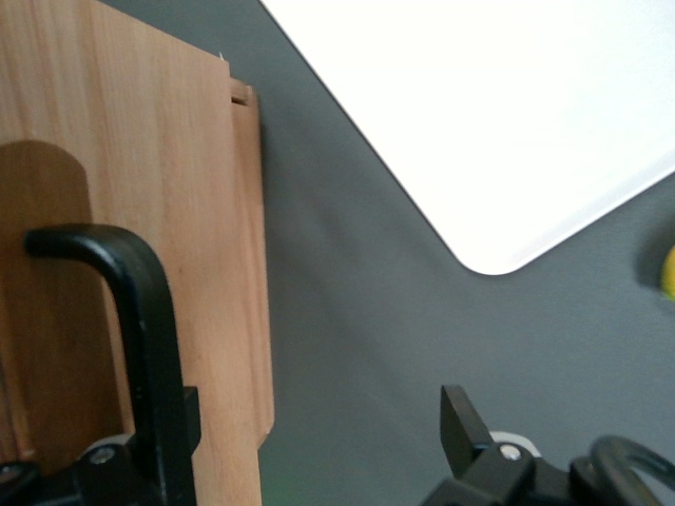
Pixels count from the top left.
From the tips of the fingers, how far is it to the black bar handle at (142, 317)?
a) 30.9 cm
b) 15.4 cm
c) 7.6 cm

c

